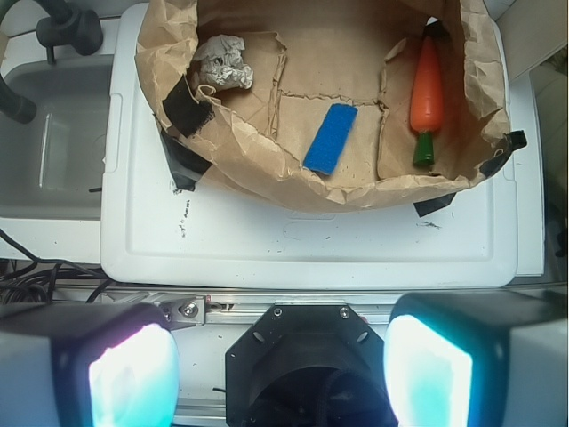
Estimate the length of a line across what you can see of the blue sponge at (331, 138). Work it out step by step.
True size ≈ 2.8 cm
Edge pixels: (317, 131), (344, 144)
Size in pixels = √((344 − 317)² + (144 − 131)²) = 30 px
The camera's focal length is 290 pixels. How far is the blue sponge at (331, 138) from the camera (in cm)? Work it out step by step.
Depth = focal length × true size / size in pixels = 290 × 2.8 / 30 = 27.1 cm
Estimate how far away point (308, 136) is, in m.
0.285
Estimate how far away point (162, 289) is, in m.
0.279
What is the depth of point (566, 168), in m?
0.282
